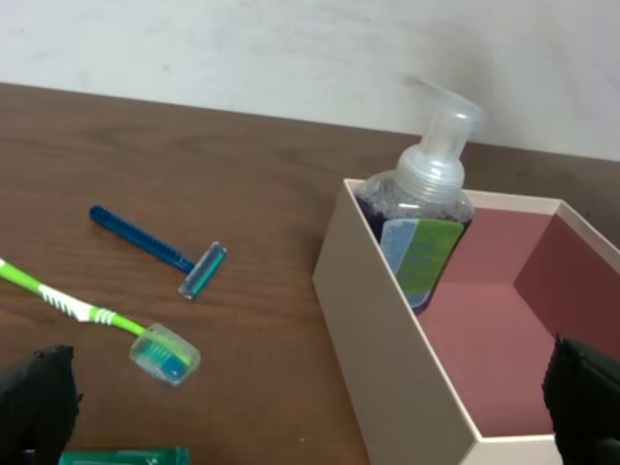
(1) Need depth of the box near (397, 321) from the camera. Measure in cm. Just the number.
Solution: 25.7
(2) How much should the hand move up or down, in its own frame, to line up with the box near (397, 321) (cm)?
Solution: 10.1 down
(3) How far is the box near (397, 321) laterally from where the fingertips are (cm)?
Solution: 5.0 right
